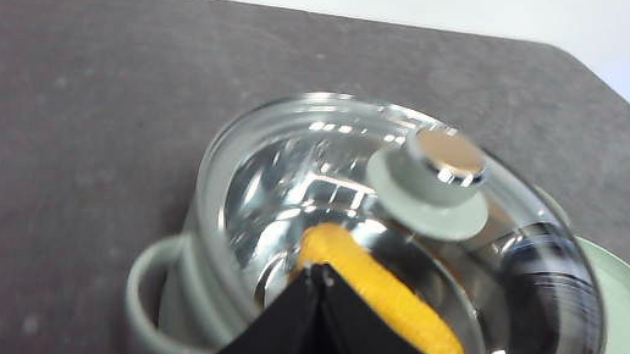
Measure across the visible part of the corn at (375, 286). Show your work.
True span ≈ 12.0 cm
Edges: (303, 237), (460, 344)
Apparent span = √((460 − 303)² + (344 − 237)²) = 190 px
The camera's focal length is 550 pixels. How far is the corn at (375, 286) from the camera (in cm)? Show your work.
Depth = focal length × true span ÷ apparent span = 550 × 12.0 ÷ 190 = 34.7 cm
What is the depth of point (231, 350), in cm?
9.0
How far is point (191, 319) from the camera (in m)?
0.275
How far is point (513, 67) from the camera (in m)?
0.920
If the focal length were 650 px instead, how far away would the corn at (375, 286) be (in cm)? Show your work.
Depth = focal length × true span ÷ apparent span = 650 × 12.0 ÷ 190 = 41.1 cm
